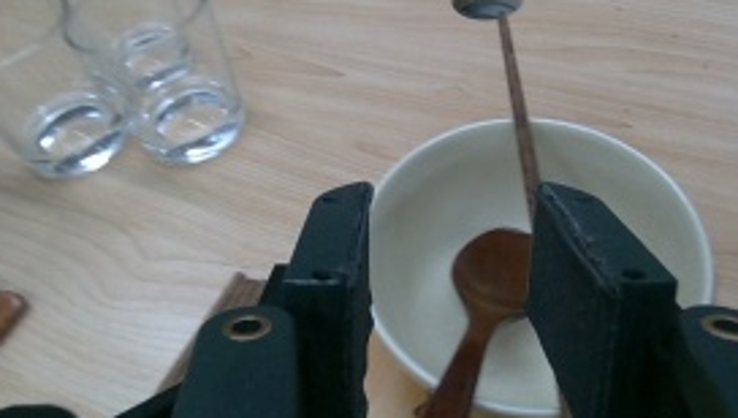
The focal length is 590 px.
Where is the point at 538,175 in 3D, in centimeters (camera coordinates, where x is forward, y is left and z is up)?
(24.2, -7.1, 1.4)

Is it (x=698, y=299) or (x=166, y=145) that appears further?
(x=166, y=145)

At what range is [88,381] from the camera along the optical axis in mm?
274

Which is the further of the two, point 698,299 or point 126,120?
point 126,120

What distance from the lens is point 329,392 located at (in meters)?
0.079

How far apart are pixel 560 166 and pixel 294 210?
142 millimetres

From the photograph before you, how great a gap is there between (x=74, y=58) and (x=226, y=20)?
0.477 feet

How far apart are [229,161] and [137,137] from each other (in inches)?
2.73

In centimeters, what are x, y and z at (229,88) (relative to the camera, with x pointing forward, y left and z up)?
(33.8, 7.9, 6.9)

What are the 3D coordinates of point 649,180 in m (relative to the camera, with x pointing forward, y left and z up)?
(0.214, -0.105, 0.011)

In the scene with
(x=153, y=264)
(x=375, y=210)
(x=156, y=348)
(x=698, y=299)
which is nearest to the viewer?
(x=698, y=299)

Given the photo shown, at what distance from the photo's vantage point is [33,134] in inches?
13.00

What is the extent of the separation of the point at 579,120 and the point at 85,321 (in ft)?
0.910

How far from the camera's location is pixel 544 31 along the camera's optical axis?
37.7 cm

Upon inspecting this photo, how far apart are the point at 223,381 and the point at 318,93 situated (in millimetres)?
322

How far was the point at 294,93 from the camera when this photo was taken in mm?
374

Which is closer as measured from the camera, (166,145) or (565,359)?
(565,359)

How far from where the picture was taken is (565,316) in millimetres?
85

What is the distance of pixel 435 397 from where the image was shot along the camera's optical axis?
0.164m

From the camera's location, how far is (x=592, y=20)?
14.81 inches

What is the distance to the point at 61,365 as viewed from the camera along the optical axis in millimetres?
281

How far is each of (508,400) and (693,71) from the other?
0.230 meters

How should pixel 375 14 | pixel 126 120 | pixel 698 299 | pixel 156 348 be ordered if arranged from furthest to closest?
pixel 375 14, pixel 126 120, pixel 156 348, pixel 698 299
